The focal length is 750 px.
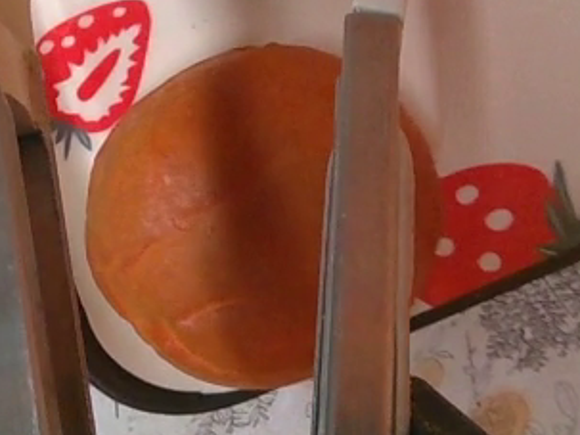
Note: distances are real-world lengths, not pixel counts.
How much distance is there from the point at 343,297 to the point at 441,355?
20.7cm

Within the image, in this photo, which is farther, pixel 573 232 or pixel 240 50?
pixel 573 232

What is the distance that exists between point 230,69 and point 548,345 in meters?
0.174

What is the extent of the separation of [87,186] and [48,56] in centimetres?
3.7

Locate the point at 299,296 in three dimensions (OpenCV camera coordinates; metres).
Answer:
(0.002, 0.018, 0.182)

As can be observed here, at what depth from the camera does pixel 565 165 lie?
0.866ft

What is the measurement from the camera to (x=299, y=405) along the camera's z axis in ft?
0.854

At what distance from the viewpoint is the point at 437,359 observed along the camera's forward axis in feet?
0.906

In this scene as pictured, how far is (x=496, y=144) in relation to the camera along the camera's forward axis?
9.86 inches

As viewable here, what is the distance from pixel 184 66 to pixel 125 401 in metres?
0.099

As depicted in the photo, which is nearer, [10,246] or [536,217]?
[10,246]

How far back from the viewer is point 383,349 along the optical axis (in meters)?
0.078

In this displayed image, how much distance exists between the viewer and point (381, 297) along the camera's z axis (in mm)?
79

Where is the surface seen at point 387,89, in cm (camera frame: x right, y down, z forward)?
(1.1, -1.4, 8.4)

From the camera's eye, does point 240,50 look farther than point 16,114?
Yes

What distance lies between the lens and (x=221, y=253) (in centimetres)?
17.8

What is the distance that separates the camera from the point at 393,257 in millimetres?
80

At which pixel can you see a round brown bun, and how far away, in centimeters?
(219, 219), 17.7 centimeters
